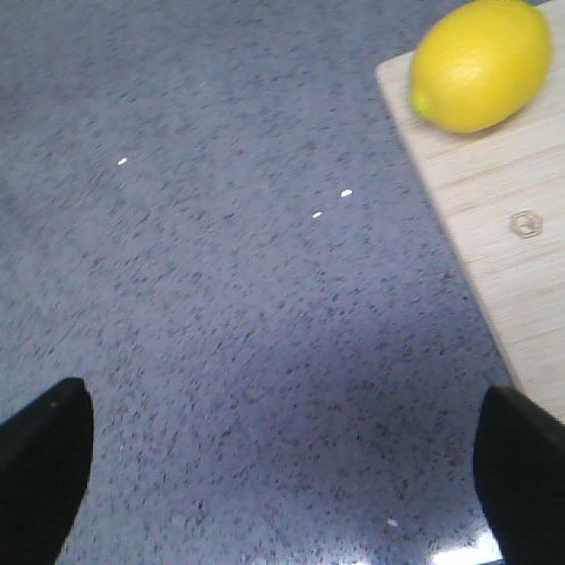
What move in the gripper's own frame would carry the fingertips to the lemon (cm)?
10.4 centimetres right, 6.0 centimetres up, 22.3 centimetres forward

